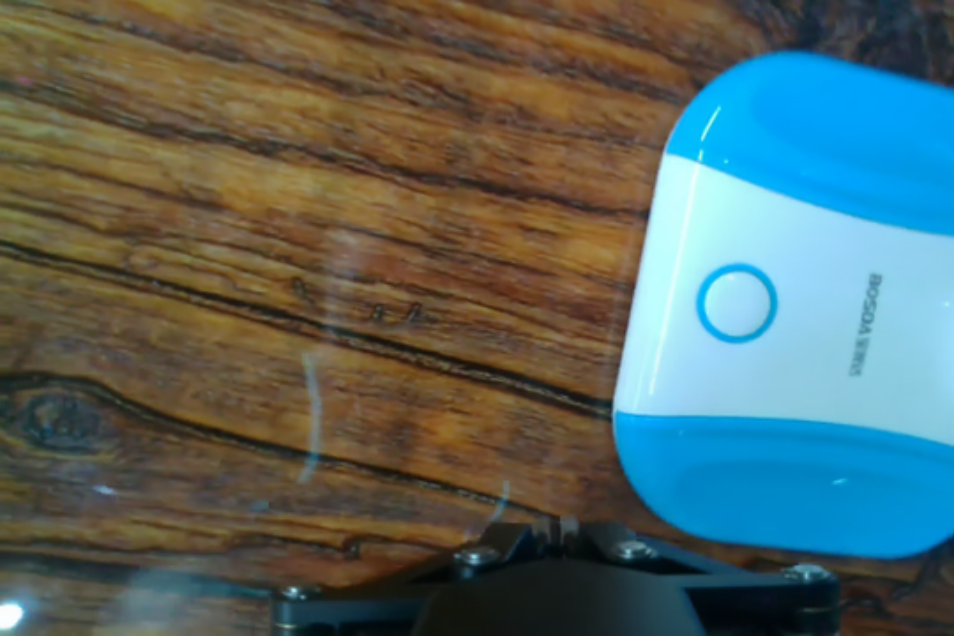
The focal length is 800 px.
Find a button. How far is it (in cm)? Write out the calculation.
Position in the image: (735, 292)
Edges: (698, 302), (776, 302)
Size in pixels = 776 - 698 = 78 px
Actual size ≈ 2.6 cm
Distance from the camera = focal length * actual size / size in pixels = 800 * 2.6 / 78 = 26.7 cm
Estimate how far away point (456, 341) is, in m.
0.277
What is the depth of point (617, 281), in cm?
28.3
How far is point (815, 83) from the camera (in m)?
0.267
